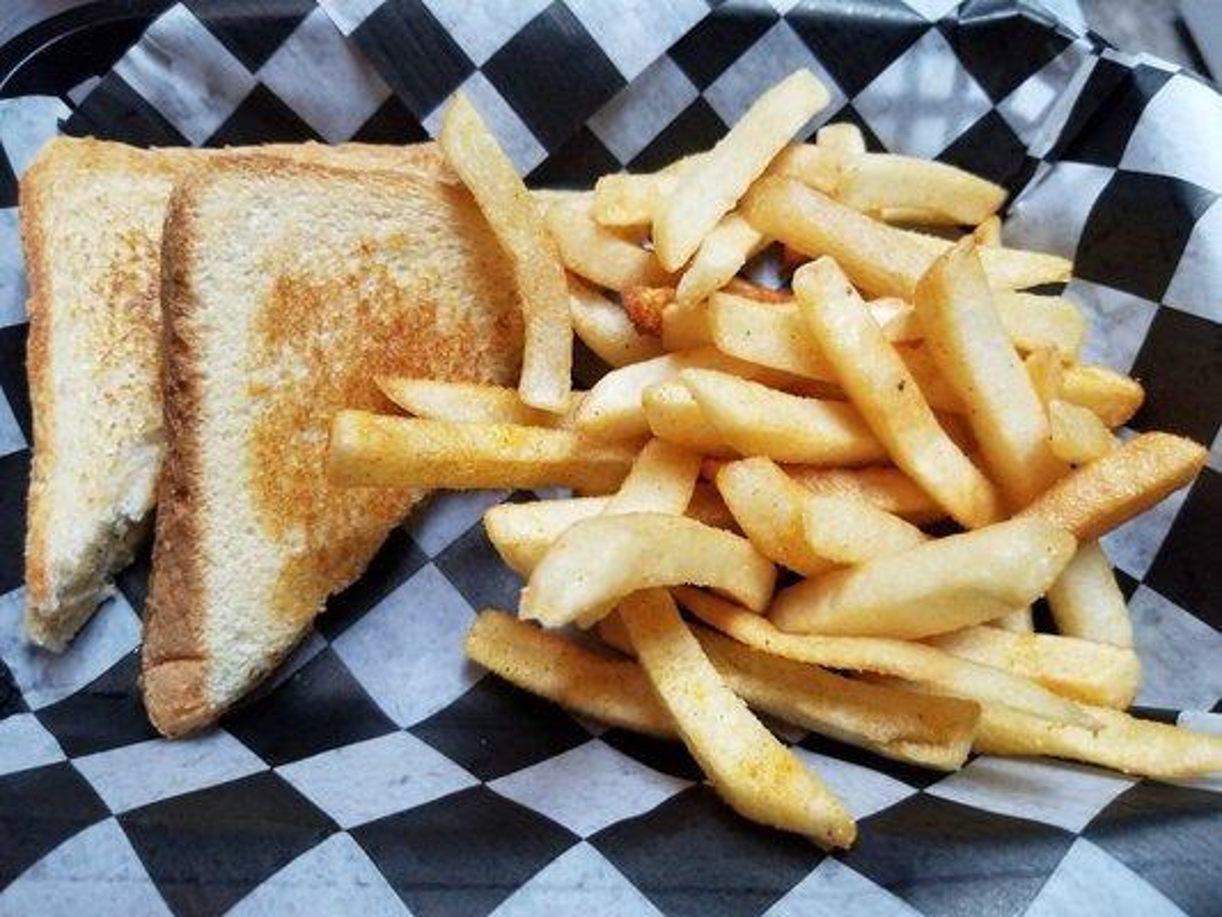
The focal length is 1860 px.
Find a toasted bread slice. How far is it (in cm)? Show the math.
Location: (280, 388)
Endpoints: (170, 732), (377, 177)
Apparent size = √((377 - 170)² + (732 - 177)²) = 592 px
True size ≈ 11.5 cm
Depth = focal length · true size / apparent size = 1860 · 11.5 / 592 = 36.1 cm
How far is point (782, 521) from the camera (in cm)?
31.5
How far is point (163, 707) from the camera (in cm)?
34.8
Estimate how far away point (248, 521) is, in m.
0.36
